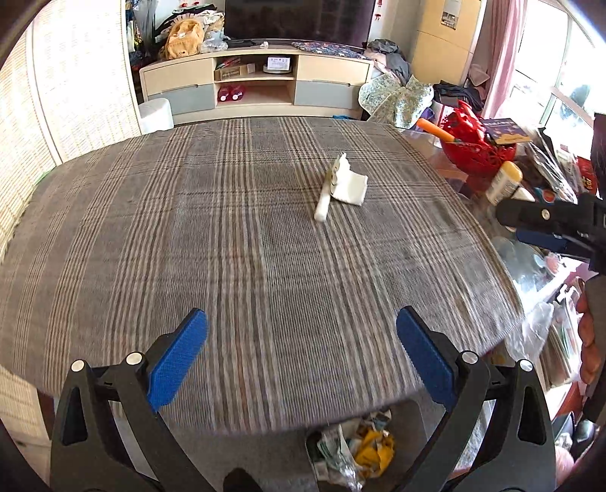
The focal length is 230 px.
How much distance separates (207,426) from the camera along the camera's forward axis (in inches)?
5.41

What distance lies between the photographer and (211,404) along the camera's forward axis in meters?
0.15

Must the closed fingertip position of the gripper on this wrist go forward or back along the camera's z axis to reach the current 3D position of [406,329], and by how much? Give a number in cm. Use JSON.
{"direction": "back", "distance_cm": 3.5}

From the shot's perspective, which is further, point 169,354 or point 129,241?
point 129,241

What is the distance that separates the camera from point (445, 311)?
222 mm

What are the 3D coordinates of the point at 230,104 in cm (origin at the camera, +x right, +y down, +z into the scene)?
(-47.5, -90.6, 126.3)

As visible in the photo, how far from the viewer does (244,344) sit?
7.37 inches

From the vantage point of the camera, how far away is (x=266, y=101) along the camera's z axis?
1.31 m

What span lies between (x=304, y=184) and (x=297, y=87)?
1.27 m

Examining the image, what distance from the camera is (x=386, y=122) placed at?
129.5 centimetres

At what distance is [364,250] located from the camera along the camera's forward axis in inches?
10.39

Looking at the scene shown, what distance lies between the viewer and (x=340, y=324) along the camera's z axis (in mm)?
208

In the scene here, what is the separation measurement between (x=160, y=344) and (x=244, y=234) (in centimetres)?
19.5

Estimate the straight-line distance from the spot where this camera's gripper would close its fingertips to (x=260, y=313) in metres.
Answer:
0.09

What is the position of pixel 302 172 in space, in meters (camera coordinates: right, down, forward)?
(-0.002, -0.108, 0.343)

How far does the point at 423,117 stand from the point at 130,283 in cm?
172.0

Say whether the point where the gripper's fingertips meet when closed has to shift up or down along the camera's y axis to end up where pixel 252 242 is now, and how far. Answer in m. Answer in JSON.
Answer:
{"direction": "up", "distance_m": 0.037}

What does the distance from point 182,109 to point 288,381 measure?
62.77 inches

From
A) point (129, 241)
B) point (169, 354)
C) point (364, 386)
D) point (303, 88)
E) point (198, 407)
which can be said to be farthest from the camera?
point (303, 88)

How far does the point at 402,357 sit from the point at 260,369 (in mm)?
132

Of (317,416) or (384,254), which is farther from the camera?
(384,254)

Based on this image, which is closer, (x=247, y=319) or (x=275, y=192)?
(x=247, y=319)

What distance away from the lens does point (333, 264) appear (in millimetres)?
248

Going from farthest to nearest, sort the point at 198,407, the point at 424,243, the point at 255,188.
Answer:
the point at 255,188
the point at 424,243
the point at 198,407

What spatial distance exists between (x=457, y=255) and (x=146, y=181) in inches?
19.05

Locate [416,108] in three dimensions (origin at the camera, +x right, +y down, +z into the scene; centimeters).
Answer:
(71.7, -86.5, 117.8)

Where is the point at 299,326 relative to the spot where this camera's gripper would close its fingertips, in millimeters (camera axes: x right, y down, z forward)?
(-3, 40, 73)
